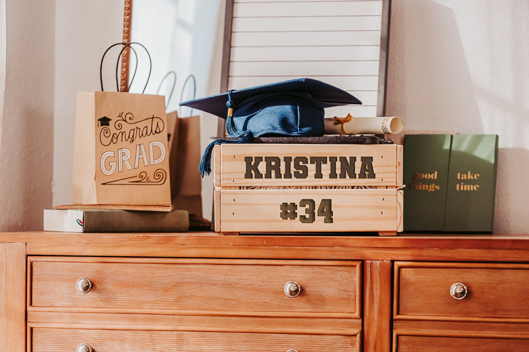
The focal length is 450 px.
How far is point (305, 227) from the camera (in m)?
0.710
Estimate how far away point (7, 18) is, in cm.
83.9
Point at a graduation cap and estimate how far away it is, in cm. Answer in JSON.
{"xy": [272, 111], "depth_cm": 72.4}
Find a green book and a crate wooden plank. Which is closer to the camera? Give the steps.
Green book: at (472, 184), depth ~ 86.8 cm
Crate wooden plank: at (309, 166), depth ~ 71.2 cm
Depths: 71.2 < 86.8
Answer: crate wooden plank
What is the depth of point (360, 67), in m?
0.913
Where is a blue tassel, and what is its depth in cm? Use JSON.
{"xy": [232, 133], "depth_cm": 74.9}
